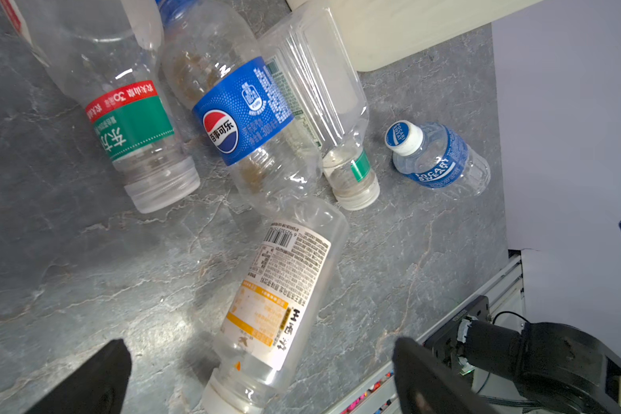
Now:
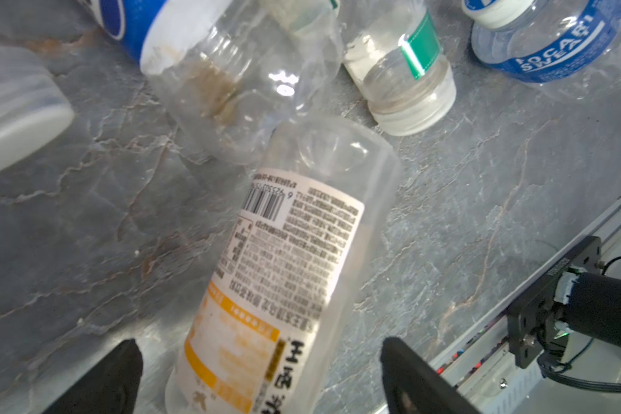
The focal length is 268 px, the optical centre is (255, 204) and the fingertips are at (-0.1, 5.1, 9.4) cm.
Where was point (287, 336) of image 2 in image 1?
[292, 306]
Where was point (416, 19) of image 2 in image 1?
[358, 152]
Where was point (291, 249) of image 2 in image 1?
[295, 261]
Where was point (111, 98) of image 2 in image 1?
[199, 172]
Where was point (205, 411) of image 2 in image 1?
[246, 346]
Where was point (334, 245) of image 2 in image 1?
[316, 261]
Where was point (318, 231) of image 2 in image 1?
[309, 254]
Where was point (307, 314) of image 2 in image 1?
[302, 295]
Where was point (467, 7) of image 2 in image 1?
[388, 143]
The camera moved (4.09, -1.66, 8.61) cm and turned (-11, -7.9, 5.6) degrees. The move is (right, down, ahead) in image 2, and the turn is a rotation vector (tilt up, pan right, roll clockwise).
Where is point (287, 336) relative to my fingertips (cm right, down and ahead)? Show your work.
Match in image 1: (292, 306)
Lens distortion: small
Without the rotation = (292, 306) rotated by (11, 7.9, -5.6) degrees = (335, 247)
Shift in y = 247 - 336 = -89 px
Pixels from centre = 247 - 204 = 43 px
Depth = (focal length * move down - pixels from centre * move ahead) / shift = (268 * (-1.66) - 43 * 8.61) / (-89) = (-444.88 - 370.23) / (-89) = -815.11 / (-89) = 9.2 cm
Right of the camera ≈ 1.1 cm
Down from the camera ≈ 4.2 cm
Offset = (right, down, depth) - fingertips = (1.1, 4.2, 9.2) - (-0.1, 5.1, 9.4) = (1.2, -0.9, -0.2) cm
Would the fingertips close on that exact spot? yes
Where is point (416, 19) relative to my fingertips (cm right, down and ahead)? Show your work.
Match in image 1: (358, 152)
Lens distortion: small
Without the rotation = (358, 152) rotated by (11, 7.9, -5.6) degrees = (402, 77)
Shift in y = 77 - 19 = 58 px
Pixels from centre = 77 - 204 = -127 px
Depth = (focal length * move down - pixels from centre * move ahead) / shift = (268 * (-1.66) - (-127) * 8.61) / 58 = (-444.88 - (-1093.47)) / 58 = 648.59 / 58 = 11.2 cm
Right of the camera ≈ 6.8 cm
Down from the camera ≈ -7.3 cm
Offset = (right, down, depth) - fingertips = (6.8, -7.3, 11.2) - (-0.1, 5.1, 9.4) = (6.9, -12.4, 1.8) cm
Would the fingertips close on that exact spot? no
